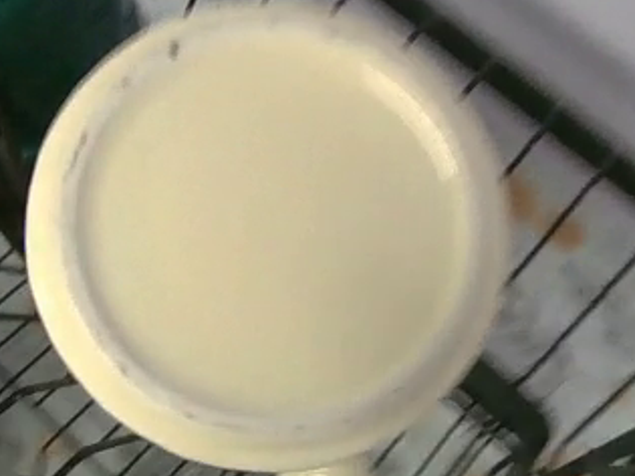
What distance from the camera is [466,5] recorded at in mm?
504

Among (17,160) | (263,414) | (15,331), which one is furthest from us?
(15,331)

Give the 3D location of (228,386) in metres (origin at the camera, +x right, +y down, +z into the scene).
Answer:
(-0.017, 0.029, 0.173)

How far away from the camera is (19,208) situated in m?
0.225

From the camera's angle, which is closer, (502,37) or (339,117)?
(339,117)

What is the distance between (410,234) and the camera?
183 millimetres

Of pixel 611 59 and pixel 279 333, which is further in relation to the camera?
pixel 611 59

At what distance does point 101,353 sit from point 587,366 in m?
0.388

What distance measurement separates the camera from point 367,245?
0.597ft

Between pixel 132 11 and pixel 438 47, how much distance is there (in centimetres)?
9.6

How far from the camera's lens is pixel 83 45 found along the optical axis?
0.224 meters

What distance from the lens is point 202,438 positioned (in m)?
0.170

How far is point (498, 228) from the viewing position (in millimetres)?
189

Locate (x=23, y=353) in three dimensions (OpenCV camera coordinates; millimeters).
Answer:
(-151, 59, 447)

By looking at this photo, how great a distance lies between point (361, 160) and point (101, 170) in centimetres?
5.5

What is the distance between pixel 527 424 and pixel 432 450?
63 millimetres

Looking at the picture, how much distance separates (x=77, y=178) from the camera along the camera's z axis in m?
0.177

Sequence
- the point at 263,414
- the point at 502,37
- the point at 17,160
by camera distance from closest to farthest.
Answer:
1. the point at 263,414
2. the point at 17,160
3. the point at 502,37

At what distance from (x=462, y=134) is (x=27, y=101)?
0.109m

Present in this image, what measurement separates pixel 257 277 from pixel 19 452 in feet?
0.981

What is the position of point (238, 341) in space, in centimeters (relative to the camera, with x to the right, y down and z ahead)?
(-1.6, 2.1, 17.5)

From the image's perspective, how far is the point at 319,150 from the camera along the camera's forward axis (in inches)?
7.29
